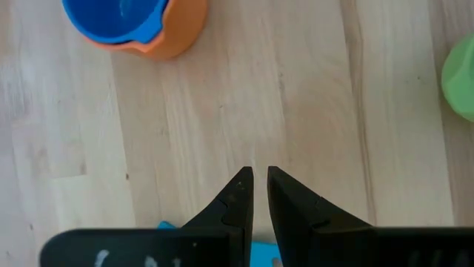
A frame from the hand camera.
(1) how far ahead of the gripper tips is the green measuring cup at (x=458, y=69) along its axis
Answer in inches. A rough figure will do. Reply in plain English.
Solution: The green measuring cup at (x=458, y=69) lies ahead of the gripper tips, along the gripper axis, by 1in.
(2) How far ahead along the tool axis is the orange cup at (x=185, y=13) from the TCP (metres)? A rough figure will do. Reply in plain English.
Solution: The remaining forward travel before the fingers are even with the orange cup at (x=185, y=13) is 0.07m.
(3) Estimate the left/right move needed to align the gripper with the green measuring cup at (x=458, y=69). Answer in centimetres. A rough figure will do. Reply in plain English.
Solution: Centering the tool tip on the green measuring cup at (x=458, y=69) calls for a sideways translation of 10cm right.
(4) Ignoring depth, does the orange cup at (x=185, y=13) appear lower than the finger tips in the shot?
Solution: No.
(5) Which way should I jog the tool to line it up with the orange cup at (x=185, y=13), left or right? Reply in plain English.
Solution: Measured against the claw, the orange cup at (x=185, y=13) lies left.
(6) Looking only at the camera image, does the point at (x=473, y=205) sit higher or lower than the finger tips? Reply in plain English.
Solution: In the camera image, the point at (x=473, y=205) appears lower than the finger tips.
